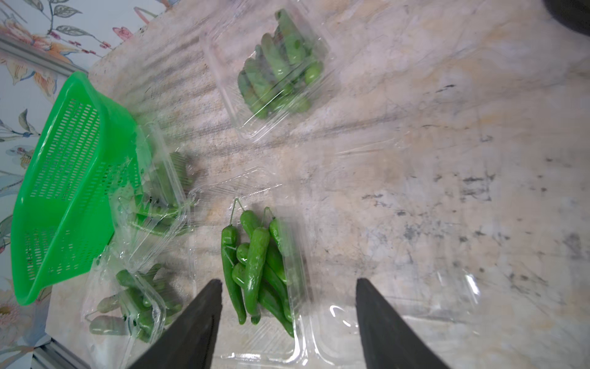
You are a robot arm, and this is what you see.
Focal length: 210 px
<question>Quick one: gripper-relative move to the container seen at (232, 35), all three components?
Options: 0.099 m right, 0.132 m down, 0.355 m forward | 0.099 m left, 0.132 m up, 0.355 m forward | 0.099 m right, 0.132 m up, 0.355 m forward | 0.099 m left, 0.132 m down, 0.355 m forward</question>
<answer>0.099 m left, 0.132 m up, 0.355 m forward</answer>
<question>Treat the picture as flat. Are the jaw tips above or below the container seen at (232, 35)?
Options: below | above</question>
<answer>below</answer>
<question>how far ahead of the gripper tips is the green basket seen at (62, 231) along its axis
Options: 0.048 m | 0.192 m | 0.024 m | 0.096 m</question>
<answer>0.192 m</answer>
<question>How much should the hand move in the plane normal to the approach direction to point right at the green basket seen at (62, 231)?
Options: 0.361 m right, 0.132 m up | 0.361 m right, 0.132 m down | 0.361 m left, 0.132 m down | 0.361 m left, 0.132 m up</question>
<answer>0.361 m left, 0.132 m down</answer>
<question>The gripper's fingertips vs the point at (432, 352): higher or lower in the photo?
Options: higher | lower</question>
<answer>higher</answer>
